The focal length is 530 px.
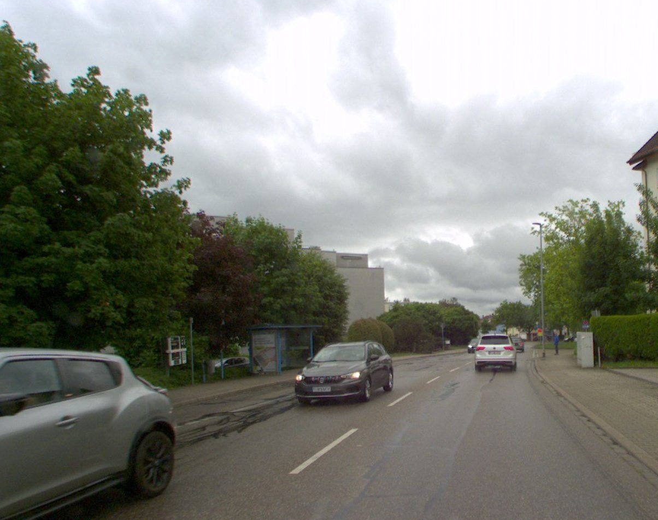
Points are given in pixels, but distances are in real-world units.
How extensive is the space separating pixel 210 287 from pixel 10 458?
19.6 meters

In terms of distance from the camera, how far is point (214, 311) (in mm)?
22874

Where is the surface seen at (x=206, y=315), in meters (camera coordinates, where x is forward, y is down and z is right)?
(23.28, 2.37, -4.79)

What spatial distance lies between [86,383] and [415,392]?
1020 centimetres

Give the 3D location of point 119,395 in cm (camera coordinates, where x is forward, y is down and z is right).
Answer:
(544, 130, -192)

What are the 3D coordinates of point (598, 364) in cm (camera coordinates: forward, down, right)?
(2042, 427, 1142)

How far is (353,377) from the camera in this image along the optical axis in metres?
12.9

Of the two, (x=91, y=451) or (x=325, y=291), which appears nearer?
(x=91, y=451)

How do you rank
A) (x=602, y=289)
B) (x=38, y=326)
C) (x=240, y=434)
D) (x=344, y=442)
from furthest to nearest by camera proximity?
(x=602, y=289), (x=38, y=326), (x=240, y=434), (x=344, y=442)

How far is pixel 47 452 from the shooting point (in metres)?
4.47

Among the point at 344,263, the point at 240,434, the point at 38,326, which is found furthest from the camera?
the point at 344,263

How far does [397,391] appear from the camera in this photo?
14.6 metres

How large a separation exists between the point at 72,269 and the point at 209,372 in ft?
31.2

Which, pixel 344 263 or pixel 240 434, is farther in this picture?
pixel 344 263

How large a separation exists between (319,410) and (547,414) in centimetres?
533

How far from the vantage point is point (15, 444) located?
4.27 meters

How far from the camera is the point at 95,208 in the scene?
1361 centimetres

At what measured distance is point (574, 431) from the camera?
7.44 meters

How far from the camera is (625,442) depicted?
6.32 meters

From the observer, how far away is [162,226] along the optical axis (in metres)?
15.9

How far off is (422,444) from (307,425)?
9.54ft

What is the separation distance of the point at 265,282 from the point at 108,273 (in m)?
15.0

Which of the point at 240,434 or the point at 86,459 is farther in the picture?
the point at 240,434
